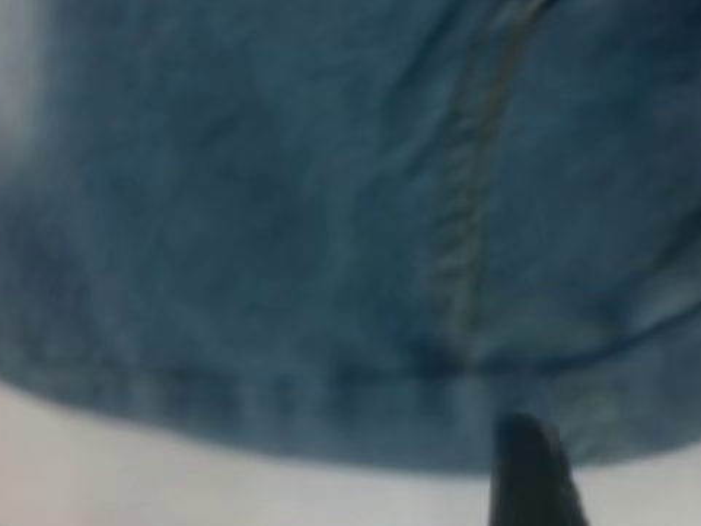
The surface at (451,290) appears at a camera distance of 197 millimetres.
The surface at (82,302) appears at a camera distance of 295 millimetres.
The surface at (267,332) appears at a camera distance of 238 millimetres.
The surface at (57,504) appears at a camera distance of 332 millimetres.
The surface at (480,270) appears at a camera distance of 191 millimetres.
The surface at (197,105) appears at a camera distance of 239 millimetres.
